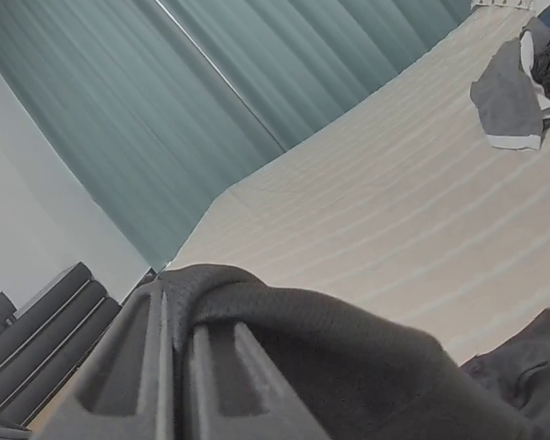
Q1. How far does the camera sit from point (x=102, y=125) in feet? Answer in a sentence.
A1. From where the picture was taken, point (x=102, y=125) is about 7.4 feet away.

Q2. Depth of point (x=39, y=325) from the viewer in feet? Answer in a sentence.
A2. From the lens, point (x=39, y=325) is about 6.6 feet away.

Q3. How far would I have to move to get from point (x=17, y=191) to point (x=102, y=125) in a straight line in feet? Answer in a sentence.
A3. Measured point to point, point (x=17, y=191) and point (x=102, y=125) are 3.0 feet apart.

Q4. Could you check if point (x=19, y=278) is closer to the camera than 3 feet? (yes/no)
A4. No

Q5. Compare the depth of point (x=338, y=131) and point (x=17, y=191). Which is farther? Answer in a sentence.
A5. Of the two, point (x=338, y=131) and point (x=17, y=191), the farther is point (x=17, y=191).

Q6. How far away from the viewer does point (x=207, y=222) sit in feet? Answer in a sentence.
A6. From the lens, point (x=207, y=222) is about 5.3 feet away.

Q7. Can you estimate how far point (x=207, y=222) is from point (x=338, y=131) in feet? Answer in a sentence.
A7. Point (x=338, y=131) and point (x=207, y=222) are 2.4 feet apart.

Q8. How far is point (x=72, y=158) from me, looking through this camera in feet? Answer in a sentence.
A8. Point (x=72, y=158) has a depth from the camera of 8.2 feet.

